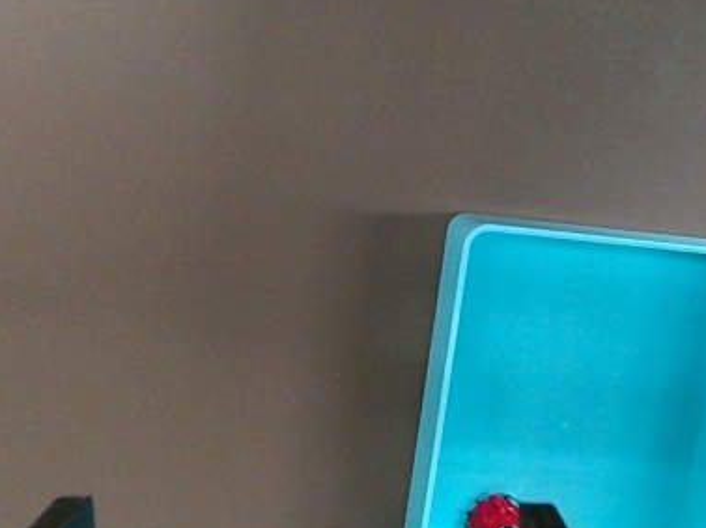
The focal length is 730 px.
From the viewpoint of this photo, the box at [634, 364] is 0.554 metres away.
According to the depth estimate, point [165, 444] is 0.547 metres from the camera.
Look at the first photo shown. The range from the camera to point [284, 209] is 0.511 metres.
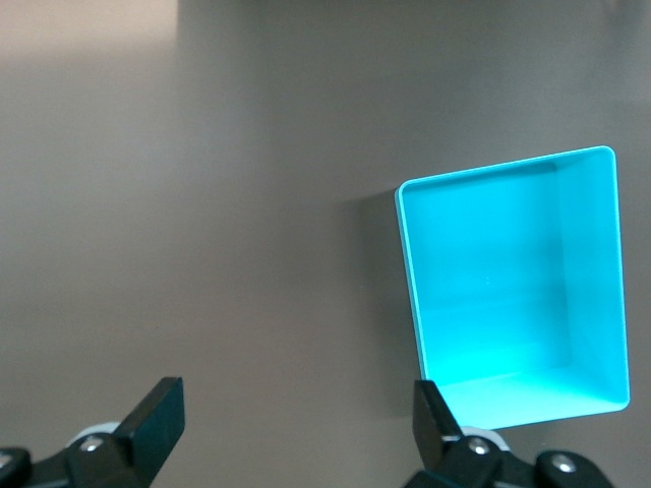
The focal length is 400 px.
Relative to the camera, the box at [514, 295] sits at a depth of 0.565 metres.
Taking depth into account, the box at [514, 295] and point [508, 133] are 0.227 metres apart.
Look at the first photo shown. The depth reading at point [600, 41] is 0.495 metres.
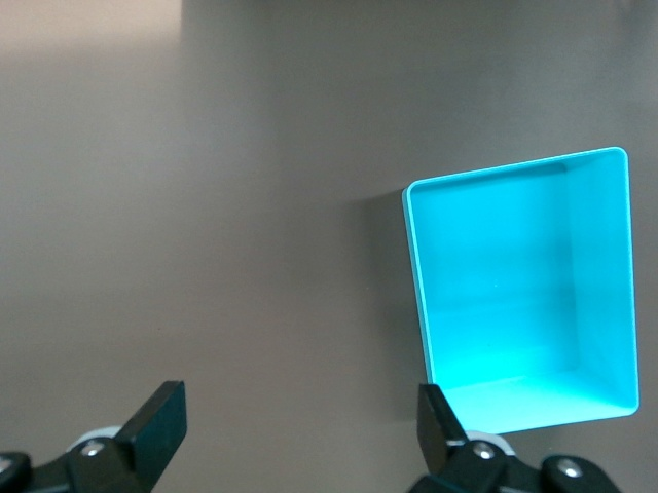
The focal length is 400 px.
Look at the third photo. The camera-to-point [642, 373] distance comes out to 0.577 metres.
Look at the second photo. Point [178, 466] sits 0.619 metres from the camera.
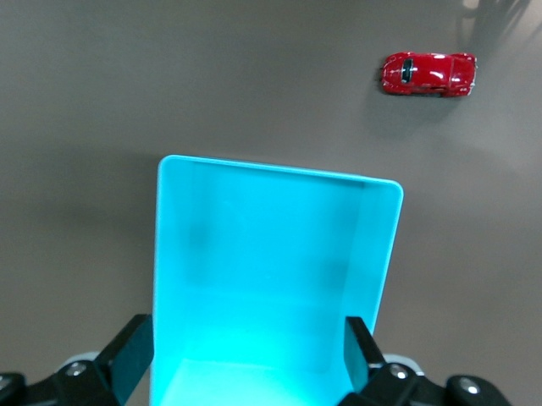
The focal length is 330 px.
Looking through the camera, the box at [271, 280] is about 0.451 metres away.
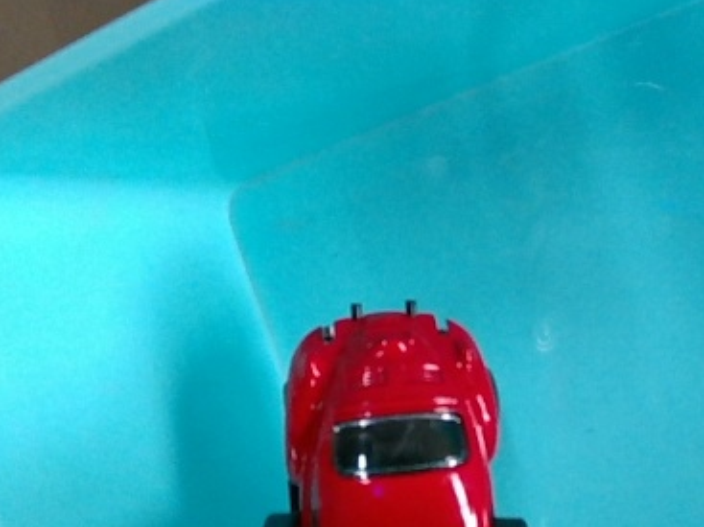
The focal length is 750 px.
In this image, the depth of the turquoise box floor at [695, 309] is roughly 0.181 metres.
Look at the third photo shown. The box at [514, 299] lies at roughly 0.563 metres from the camera.
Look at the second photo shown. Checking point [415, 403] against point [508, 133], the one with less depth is point [415, 403].
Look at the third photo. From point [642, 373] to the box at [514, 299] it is 0.224 metres.
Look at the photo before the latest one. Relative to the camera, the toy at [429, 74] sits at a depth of 0.357 metres.
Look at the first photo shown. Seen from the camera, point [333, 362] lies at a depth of 0.539 metres.
